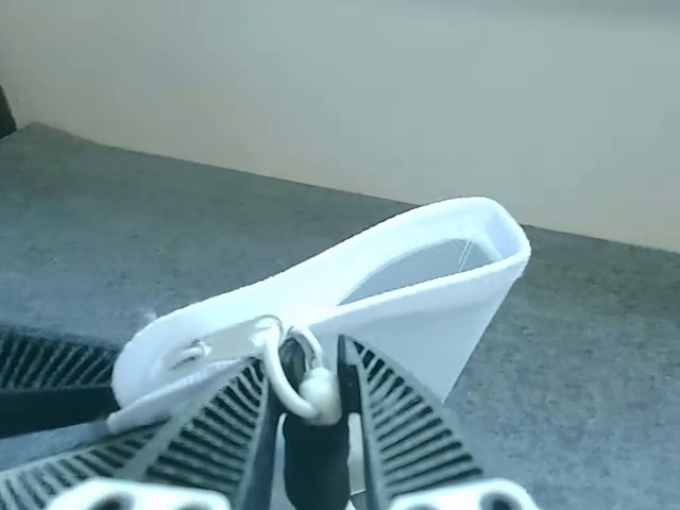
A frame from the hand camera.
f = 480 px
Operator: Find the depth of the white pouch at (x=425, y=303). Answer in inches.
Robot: Maybe 6.3 in.
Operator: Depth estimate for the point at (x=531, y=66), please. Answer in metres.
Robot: Roughly 0.418 m.
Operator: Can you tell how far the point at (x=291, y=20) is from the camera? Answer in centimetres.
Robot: Maybe 46.9 cm.
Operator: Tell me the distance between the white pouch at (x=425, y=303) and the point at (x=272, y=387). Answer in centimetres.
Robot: Roughly 6.8 cm in a straight line.
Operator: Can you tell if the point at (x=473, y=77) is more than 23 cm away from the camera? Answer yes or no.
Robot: Yes
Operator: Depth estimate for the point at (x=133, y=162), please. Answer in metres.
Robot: About 0.616 m.
